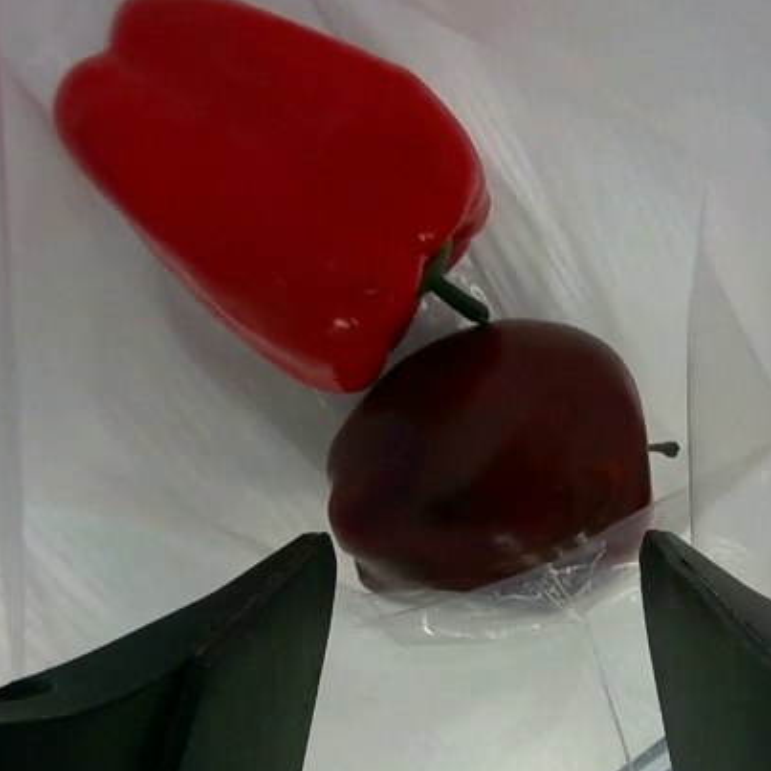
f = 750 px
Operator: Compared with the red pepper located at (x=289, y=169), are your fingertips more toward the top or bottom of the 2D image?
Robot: bottom
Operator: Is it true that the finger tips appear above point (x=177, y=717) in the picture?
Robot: yes
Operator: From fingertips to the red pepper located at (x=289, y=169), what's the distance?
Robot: ~88 mm
